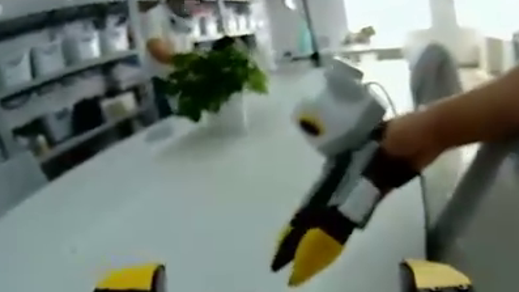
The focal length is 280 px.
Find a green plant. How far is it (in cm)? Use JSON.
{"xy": [205, 77], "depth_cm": 83.7}
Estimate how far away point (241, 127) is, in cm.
93.9
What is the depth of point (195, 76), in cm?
84.4
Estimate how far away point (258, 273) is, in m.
0.336
